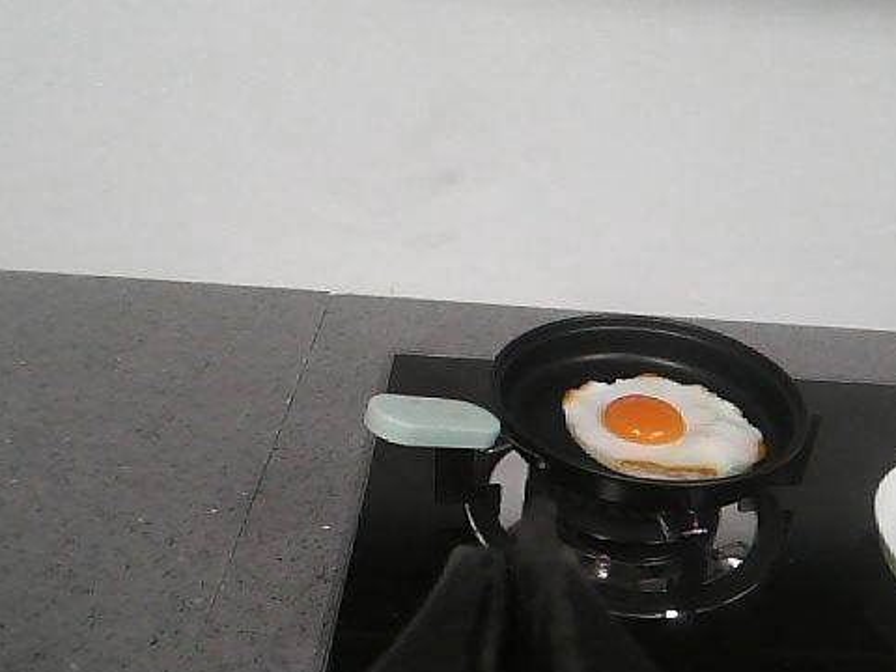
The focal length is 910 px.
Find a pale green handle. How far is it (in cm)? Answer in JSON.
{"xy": [432, 422], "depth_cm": 39.6}
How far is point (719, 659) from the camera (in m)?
0.438
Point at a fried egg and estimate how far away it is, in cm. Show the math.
Position in the image: (646, 426)
Edge pixels: (568, 426), (753, 426)
Apparent size = 753 - 568 = 185 px
Real size ~ 9.9 cm
Distance = focal length * real size / apparent size = 910 * 9.9 / 185 = 48.7 cm
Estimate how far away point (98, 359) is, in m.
0.635
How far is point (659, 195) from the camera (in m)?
0.706
